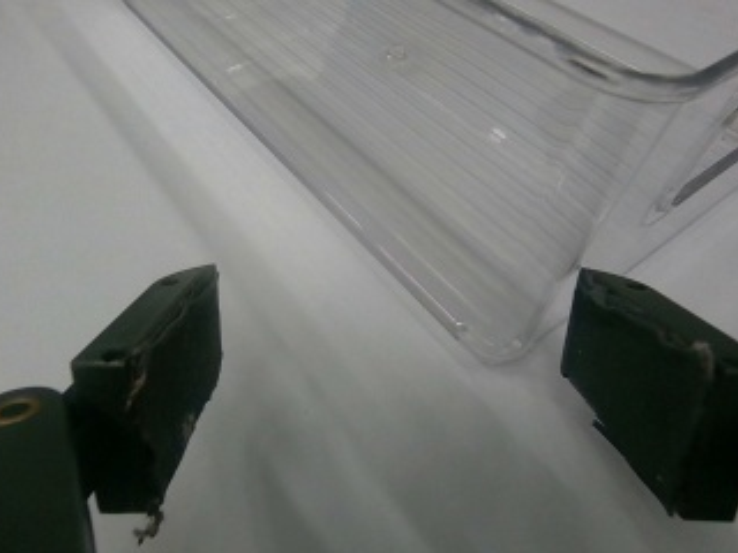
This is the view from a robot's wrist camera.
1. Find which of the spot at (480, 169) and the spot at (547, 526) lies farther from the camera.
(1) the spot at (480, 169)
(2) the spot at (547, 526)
(1) the spot at (480, 169)
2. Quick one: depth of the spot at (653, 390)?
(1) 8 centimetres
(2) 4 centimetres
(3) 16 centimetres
(1) 8 centimetres
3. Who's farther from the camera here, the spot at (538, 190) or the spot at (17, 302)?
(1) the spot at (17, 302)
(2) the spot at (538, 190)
(2) the spot at (538, 190)
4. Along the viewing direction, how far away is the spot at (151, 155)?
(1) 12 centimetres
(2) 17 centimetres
(2) 17 centimetres
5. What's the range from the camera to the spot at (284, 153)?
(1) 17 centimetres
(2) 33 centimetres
(1) 17 centimetres
